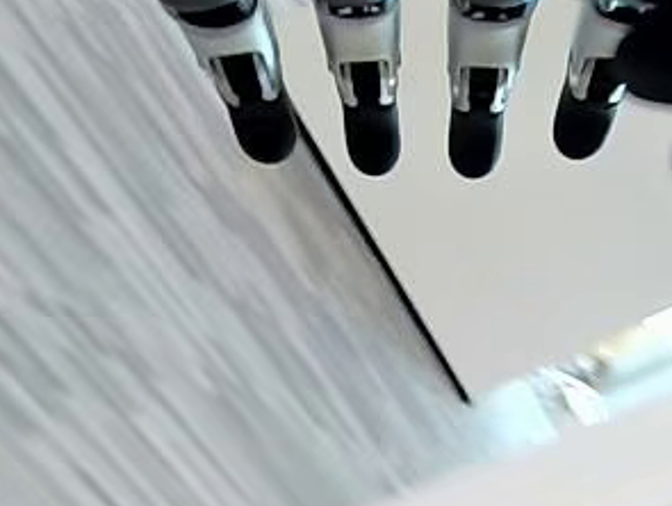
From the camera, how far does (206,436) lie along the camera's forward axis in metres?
1.273

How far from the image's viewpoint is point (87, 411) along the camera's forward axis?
1082 millimetres

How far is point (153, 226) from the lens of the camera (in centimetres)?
146.7

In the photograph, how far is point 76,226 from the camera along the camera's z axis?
50.08 inches

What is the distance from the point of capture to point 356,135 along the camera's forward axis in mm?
210

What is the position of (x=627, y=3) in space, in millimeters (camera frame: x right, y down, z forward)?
(24, -20, 57)

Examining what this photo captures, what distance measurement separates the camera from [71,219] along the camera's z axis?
127.0 centimetres

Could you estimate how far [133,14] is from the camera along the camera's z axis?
1831 mm

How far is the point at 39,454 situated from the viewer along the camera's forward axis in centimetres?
98.1

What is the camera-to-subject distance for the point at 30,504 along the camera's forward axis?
3.065ft
